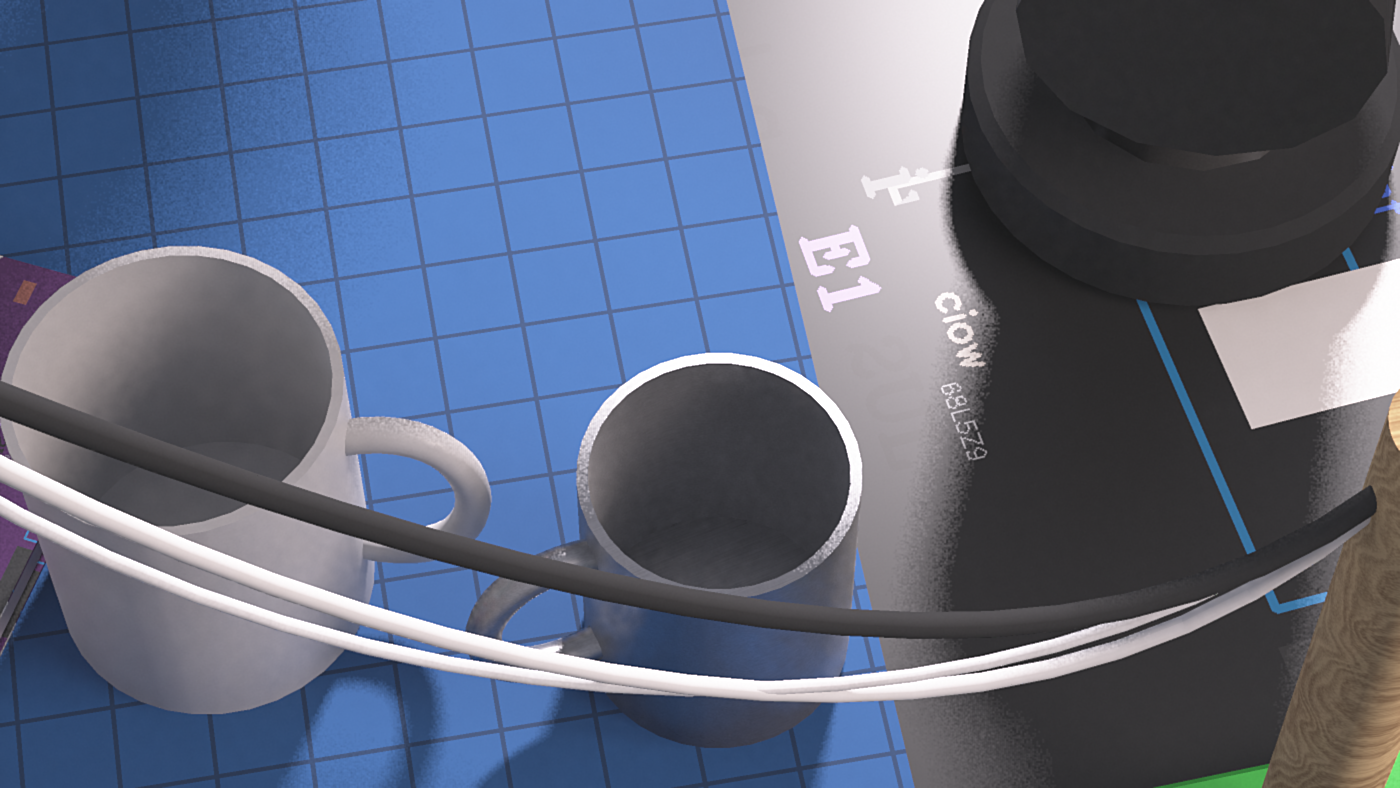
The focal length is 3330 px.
Tell me by how much the mug located at <709, 517> is farther from the camera than pixel <1358, 629>.
Answer: about 21.1 cm
Compute the norm of the vector from the mug located at <709, 517> to pixel <213, 696>.
Answer: about 15.1 cm
I need to know if pixel <977, 338> is closer than 50 cm to the camera. (Y/N)
Answer: N
What's the camera's distance to pixel <1221, 166>?
Answer: about 99.3 cm
Give an estimate of the distance between pixel <977, 338> and pixel <320, 667>.
Answer: about 22.2 cm
